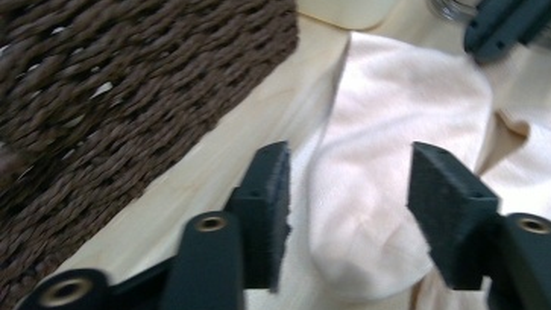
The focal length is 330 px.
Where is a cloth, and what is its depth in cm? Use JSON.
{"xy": [415, 98], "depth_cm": 18.6}
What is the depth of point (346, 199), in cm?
16.4
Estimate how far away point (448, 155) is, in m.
0.09
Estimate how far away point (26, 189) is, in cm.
12.4
